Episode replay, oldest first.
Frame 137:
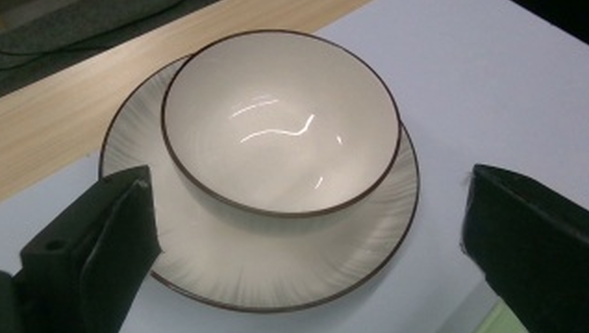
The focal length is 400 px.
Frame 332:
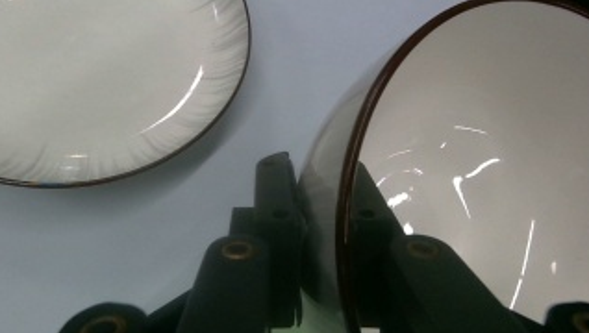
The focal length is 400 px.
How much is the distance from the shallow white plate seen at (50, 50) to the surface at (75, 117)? about 1.6 inches
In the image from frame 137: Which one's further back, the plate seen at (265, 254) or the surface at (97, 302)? the plate seen at (265, 254)
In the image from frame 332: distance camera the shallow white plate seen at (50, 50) about 8.0 inches
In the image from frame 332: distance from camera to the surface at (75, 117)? about 7.7 inches
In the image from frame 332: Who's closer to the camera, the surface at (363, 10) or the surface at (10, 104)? the surface at (10, 104)
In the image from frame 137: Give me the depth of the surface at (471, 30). about 14.5 inches
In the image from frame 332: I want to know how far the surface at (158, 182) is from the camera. about 8.2 inches
